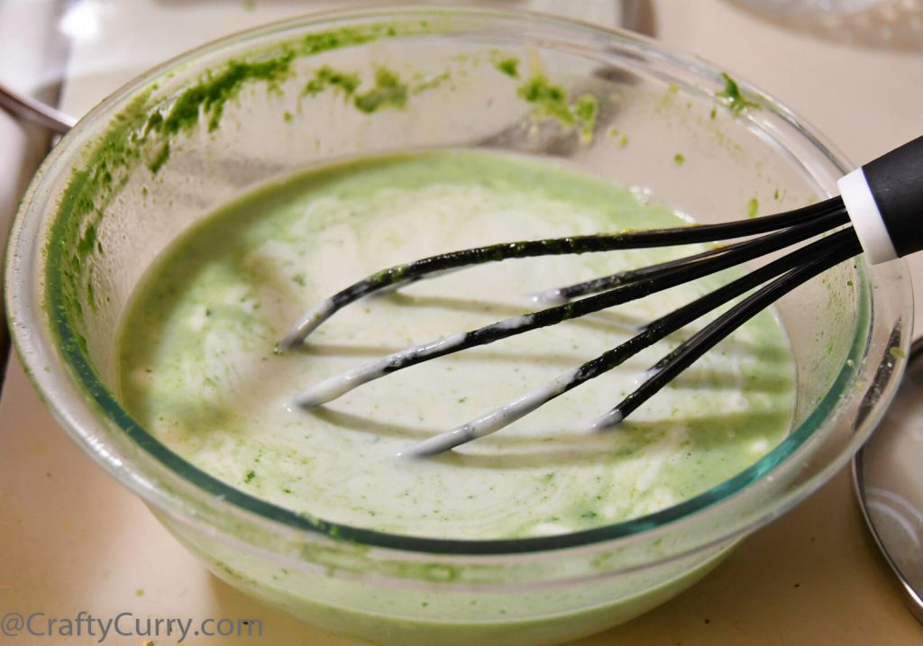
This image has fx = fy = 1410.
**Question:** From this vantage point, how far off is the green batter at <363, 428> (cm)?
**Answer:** 34.4 centimeters

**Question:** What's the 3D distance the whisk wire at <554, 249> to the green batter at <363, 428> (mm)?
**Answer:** 64 millimeters

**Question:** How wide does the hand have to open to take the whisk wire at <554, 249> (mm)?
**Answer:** 3 millimeters

